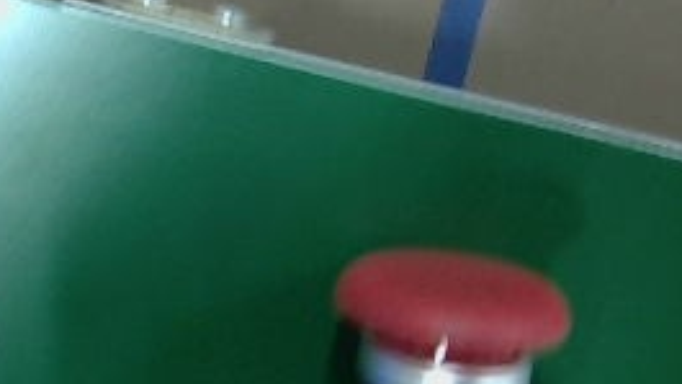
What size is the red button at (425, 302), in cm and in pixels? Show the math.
Actual span ≈ 4.3 cm
Endpoints: (339, 287), (570, 327)
Span in pixels = √((570 - 339)² + (327 - 287)²) = 234 px
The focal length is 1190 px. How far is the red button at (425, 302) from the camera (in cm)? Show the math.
Depth = focal length × actual span / span in pixels = 1190 × 4.3 / 234 = 21.9 cm
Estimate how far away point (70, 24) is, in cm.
21.4
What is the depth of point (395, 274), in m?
0.219
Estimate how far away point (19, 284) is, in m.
0.221
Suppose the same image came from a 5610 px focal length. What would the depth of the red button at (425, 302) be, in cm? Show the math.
Depth = focal length × actual span / span in pixels = 5610 × 4.3 / 234 = 103.1 cm
